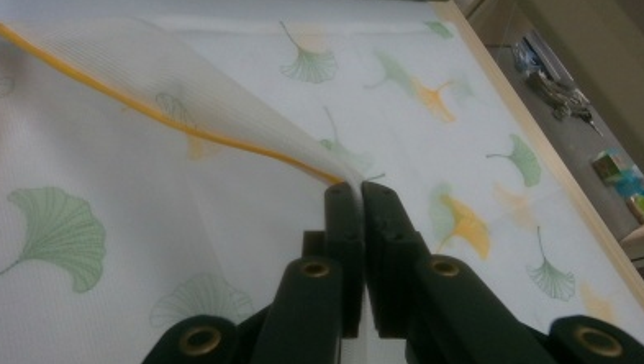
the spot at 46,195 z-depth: 0.17 metres
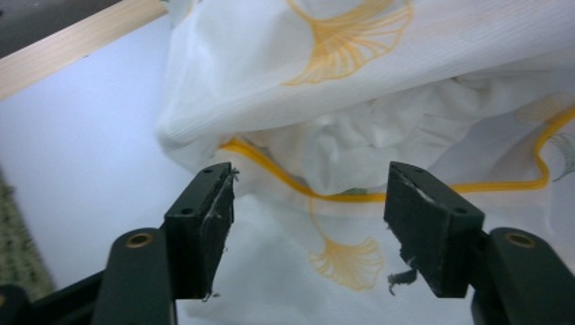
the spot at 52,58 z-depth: 0.27 metres
